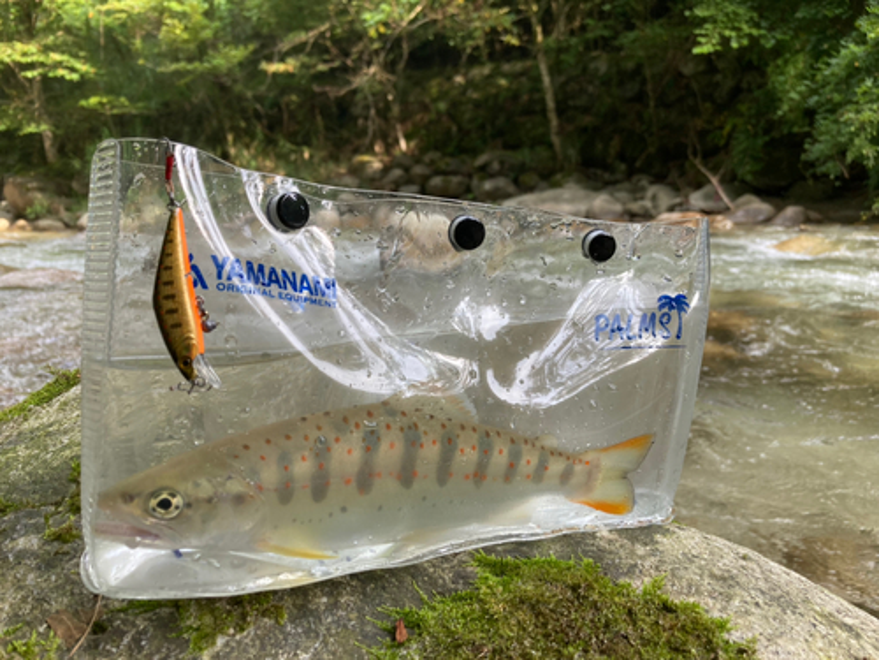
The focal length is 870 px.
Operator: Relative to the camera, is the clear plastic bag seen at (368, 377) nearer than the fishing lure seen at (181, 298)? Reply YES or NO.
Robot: NO
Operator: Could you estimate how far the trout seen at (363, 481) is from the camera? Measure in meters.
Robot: 0.283 m
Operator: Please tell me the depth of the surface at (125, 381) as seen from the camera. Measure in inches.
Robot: 10.2 in
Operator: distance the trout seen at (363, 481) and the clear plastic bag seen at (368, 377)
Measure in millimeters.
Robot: 36 mm
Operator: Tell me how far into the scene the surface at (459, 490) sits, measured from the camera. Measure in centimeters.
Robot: 30.2 cm
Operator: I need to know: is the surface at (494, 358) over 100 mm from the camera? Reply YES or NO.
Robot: YES
